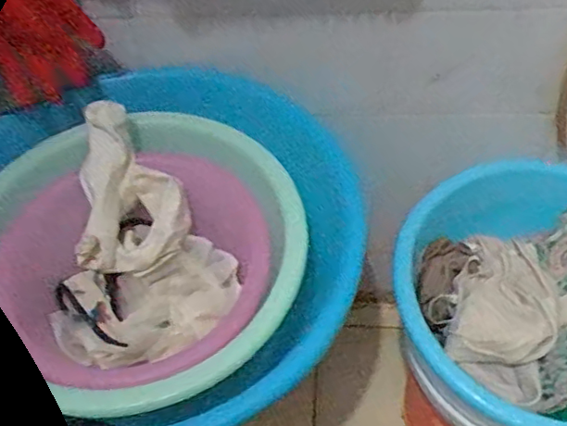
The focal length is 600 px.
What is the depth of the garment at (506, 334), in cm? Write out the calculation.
Endpoints: (515, 239), (515, 405)
Physical size ≈ 17.8 cm
Size in the image = 405 − 239 = 166 px
Distance from the camera = focal length × physical size / size in the image = 600 × 17.8 / 166 = 64.3 cm
